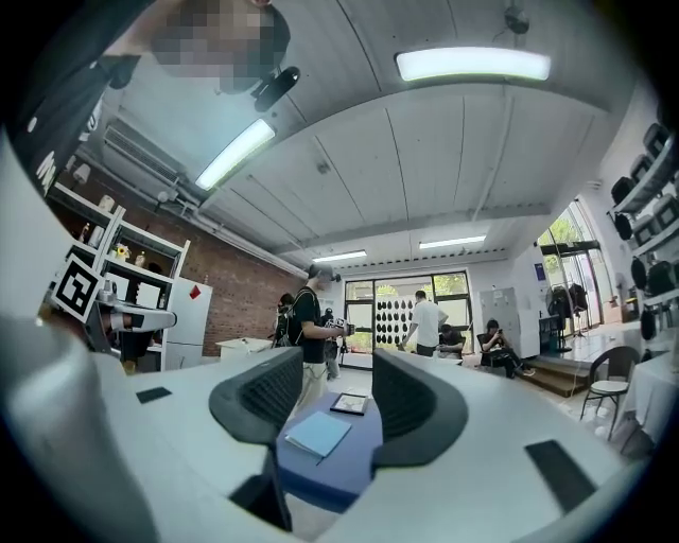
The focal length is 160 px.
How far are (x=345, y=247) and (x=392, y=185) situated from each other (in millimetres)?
2070

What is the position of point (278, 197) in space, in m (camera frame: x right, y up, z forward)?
(-0.941, 1.132, 2.352)

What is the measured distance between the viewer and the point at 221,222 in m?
2.977

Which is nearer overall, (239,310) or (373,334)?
(239,310)

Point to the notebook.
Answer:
(318,434)

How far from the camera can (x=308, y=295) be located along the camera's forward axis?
4.254ft

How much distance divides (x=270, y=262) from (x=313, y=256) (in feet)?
3.951

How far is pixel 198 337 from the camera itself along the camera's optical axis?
1.799 meters

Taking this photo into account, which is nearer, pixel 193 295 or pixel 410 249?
pixel 193 295

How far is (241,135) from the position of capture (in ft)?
3.358

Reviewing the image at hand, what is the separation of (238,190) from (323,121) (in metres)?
1.786

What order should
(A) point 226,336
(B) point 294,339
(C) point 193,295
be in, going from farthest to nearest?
(A) point 226,336
(C) point 193,295
(B) point 294,339

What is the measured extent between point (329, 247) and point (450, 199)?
107.51 inches

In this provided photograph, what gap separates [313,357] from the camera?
47.46 inches

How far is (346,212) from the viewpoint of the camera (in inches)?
104.17

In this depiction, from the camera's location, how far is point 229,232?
106.30 inches

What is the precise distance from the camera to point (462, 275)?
3936 millimetres

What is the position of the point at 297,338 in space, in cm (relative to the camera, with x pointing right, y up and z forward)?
(-31.8, -55.6, 119.8)
